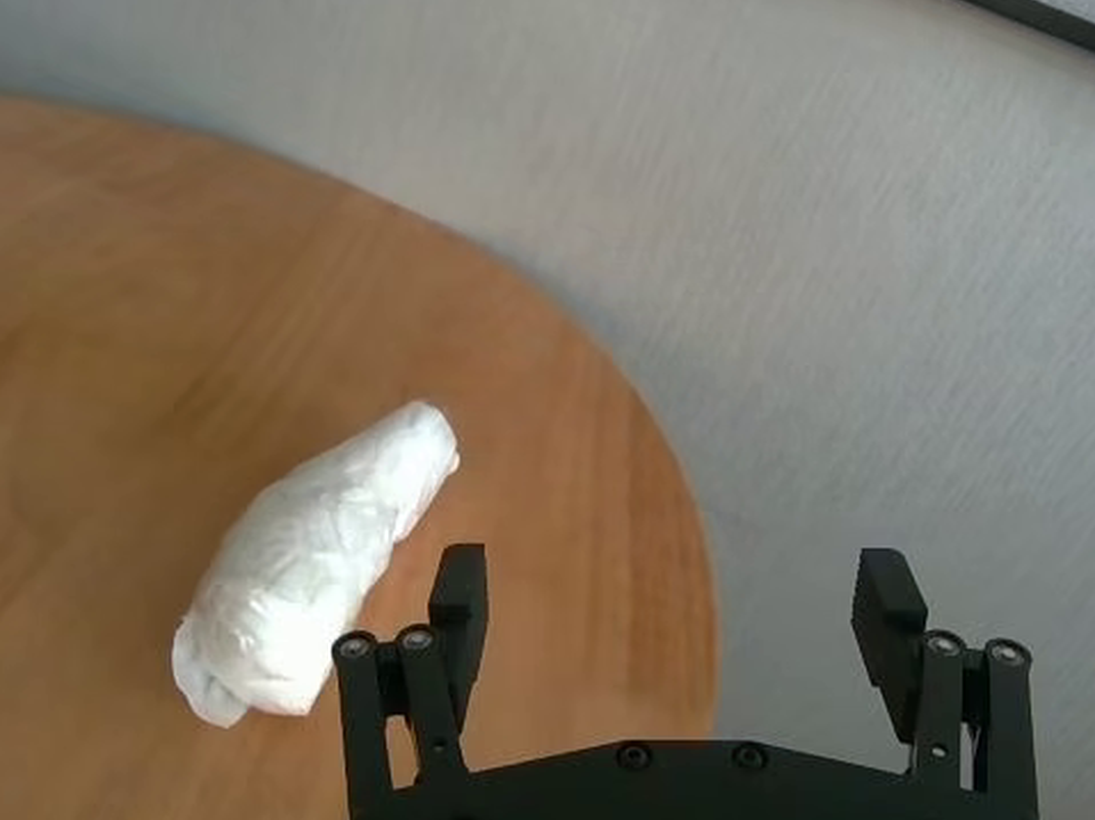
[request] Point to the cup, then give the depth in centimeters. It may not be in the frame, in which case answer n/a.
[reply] n/a
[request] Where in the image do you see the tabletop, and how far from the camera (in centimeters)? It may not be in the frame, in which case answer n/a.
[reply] (85, 350), 37.6 centimetres
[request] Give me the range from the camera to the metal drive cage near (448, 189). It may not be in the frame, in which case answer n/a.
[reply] n/a
